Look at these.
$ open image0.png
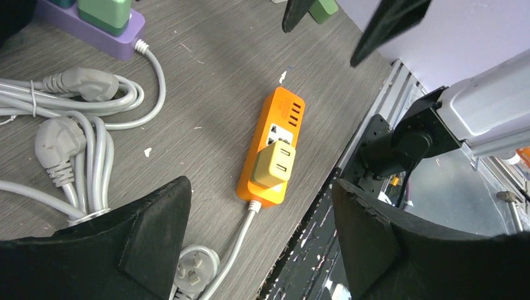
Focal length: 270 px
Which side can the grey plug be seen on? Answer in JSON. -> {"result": "left"}
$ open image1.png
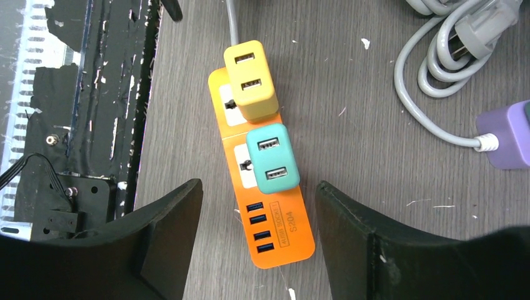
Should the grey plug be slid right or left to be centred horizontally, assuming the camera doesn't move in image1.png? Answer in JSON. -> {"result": "left"}
